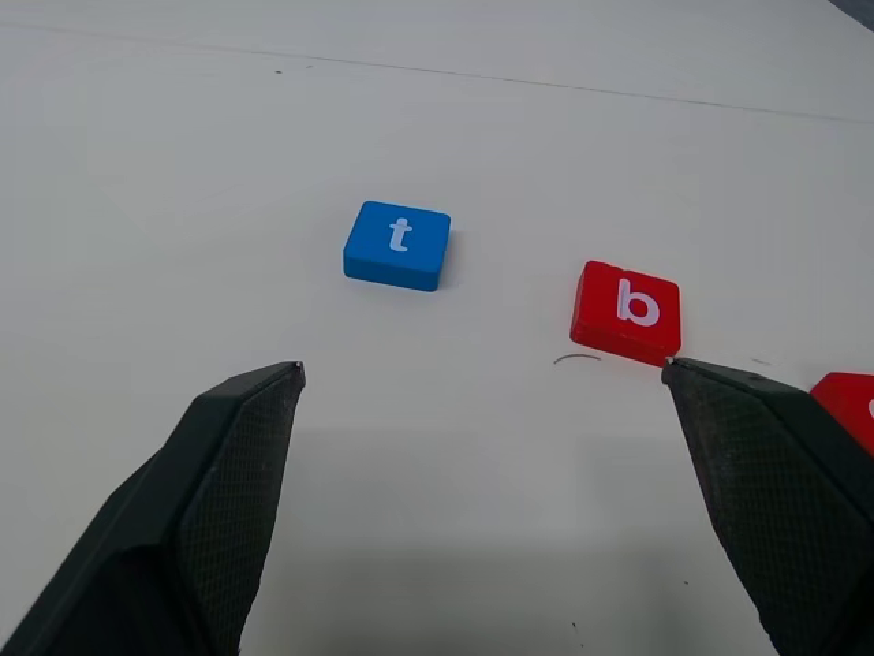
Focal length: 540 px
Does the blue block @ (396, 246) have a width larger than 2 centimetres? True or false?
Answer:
true
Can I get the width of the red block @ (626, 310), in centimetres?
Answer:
I'd say 3.3 centimetres.
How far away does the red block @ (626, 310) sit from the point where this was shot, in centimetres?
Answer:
16.9 centimetres.
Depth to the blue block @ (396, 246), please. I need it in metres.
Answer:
Depth: 0.173 metres.
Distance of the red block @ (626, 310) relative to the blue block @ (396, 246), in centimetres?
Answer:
That's roughly 7.5 centimetres.
